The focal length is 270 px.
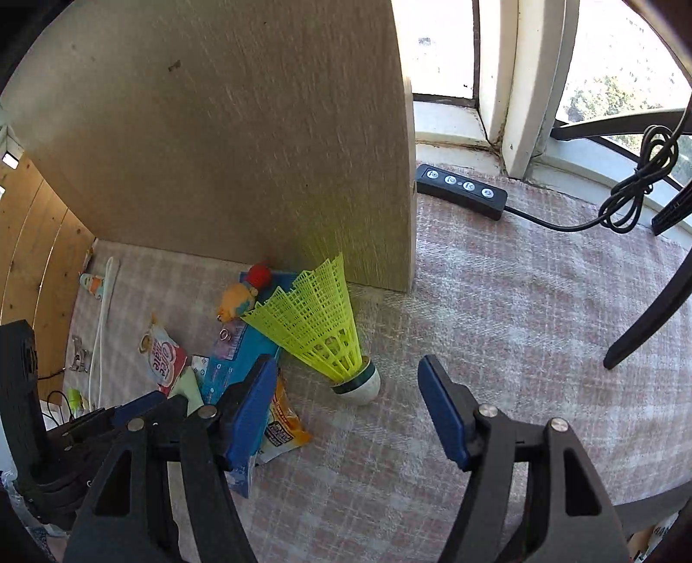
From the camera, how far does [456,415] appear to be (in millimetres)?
73

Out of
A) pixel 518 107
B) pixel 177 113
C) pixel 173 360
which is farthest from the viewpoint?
pixel 173 360

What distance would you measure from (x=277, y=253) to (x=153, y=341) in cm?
15.4

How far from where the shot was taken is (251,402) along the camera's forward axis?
0.08 meters

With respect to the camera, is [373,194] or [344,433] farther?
[344,433]

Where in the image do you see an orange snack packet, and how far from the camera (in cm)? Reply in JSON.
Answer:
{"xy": [283, 427], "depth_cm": 14.3}

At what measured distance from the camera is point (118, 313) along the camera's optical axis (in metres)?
0.24

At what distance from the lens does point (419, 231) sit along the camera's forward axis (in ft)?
0.56

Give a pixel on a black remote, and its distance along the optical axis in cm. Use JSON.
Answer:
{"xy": [461, 191], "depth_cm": 16.0}

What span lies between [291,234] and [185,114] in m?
0.09

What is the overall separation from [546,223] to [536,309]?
65 mm

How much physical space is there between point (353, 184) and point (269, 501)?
204 millimetres

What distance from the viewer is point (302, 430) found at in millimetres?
145

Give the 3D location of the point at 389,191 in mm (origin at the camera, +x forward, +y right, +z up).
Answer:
(96, 16, 37)

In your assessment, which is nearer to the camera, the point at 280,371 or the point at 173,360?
the point at 280,371

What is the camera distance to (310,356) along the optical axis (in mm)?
127

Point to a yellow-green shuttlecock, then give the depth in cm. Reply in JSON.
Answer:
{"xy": [320, 321], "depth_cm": 11.7}

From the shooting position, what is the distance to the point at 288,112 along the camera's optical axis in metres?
0.07

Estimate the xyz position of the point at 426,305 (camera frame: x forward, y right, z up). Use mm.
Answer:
(157, 48, -11)

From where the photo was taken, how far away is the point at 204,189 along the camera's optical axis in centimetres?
12.7
